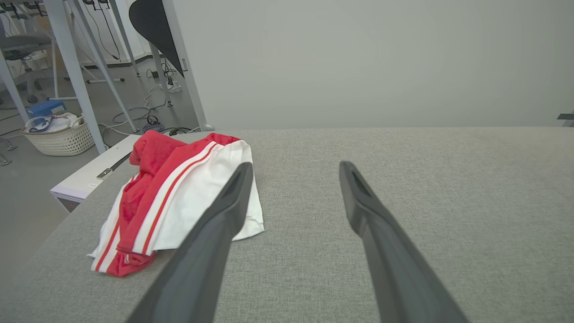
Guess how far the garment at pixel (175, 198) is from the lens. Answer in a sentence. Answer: That's 0.239 m.
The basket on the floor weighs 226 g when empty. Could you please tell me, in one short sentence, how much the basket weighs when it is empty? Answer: The empty basket weighs 226 g.
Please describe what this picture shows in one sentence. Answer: Two dark gripper fingers point over a grey, fabric-like surface with a red and white garment lying on its left side, in front of a pale panel and a cluttered room.
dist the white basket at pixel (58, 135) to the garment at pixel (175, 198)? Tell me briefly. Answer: Around 1.205 m.
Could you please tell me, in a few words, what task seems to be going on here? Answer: Handling or folding a garment
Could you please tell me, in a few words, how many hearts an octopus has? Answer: Three hearts
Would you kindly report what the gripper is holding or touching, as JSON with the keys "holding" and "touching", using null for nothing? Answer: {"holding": null, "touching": null}
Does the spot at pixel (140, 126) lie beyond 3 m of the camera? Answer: no
